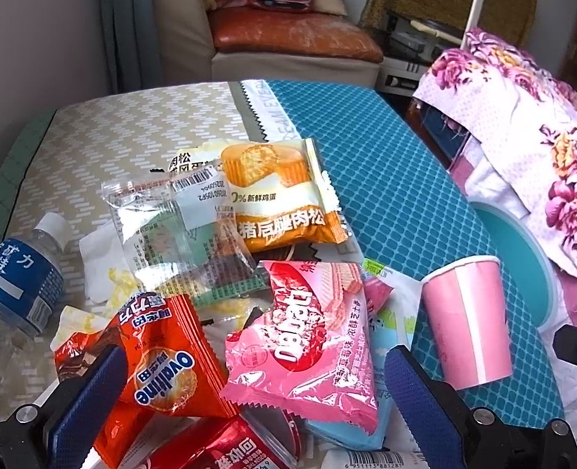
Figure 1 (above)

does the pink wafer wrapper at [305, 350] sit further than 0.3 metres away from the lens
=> No
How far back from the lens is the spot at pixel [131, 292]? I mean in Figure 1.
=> 0.201 metres
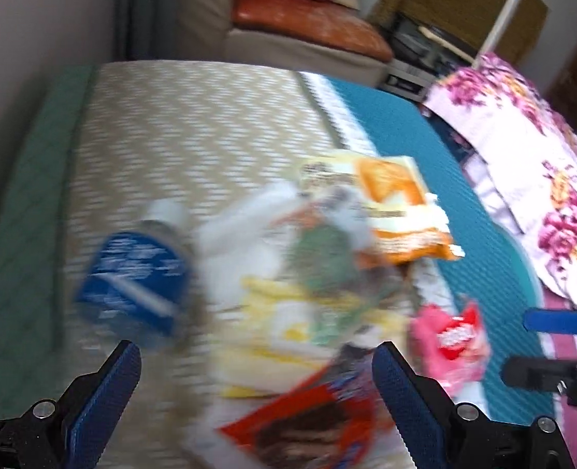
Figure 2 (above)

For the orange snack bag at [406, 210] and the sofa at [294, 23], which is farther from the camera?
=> The sofa
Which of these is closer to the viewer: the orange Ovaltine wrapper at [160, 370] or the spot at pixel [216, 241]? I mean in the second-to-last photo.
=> The orange Ovaltine wrapper at [160, 370]
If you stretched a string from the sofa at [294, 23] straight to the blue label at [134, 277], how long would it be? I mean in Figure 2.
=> 1.084 metres
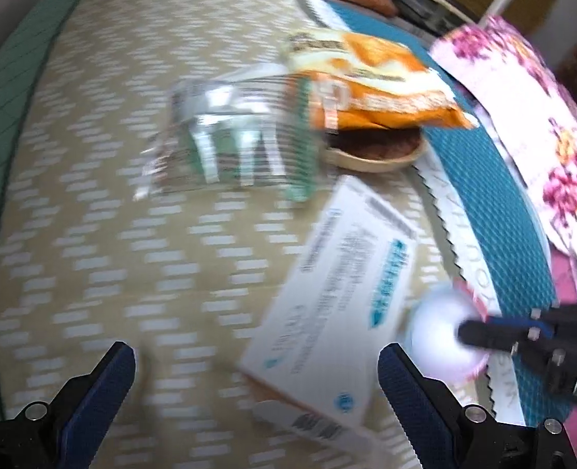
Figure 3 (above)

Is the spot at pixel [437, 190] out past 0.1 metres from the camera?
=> Yes
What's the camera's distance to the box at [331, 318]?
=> 0.165 metres
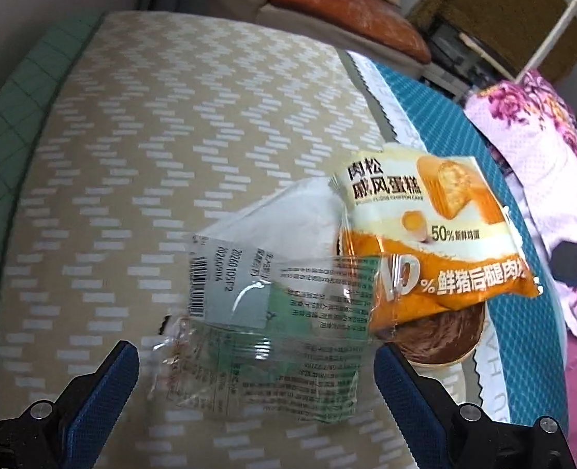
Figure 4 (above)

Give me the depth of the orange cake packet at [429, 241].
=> 0.148 metres
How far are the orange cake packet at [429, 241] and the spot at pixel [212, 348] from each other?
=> 0.114 metres
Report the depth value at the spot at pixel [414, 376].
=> 0.089 metres
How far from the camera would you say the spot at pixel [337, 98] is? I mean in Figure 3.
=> 0.178 metres
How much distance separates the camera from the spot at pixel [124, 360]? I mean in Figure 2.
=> 0.089 metres
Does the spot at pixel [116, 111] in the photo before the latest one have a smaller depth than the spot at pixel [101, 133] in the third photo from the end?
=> Yes
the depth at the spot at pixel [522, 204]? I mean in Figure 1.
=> 0.533 metres
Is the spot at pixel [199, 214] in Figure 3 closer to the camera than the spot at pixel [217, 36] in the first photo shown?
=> Yes
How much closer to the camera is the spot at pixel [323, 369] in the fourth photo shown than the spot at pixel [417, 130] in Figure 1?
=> 0.811 metres
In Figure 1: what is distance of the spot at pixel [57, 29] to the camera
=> 0.479 metres
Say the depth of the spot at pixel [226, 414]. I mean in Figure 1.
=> 0.128 metres
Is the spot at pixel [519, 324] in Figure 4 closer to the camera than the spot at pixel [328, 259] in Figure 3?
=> No
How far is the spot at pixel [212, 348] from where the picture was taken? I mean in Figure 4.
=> 0.124 metres
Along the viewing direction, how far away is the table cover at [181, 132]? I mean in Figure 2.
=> 0.299 metres
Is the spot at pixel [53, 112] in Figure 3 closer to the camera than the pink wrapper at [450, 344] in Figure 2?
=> Yes
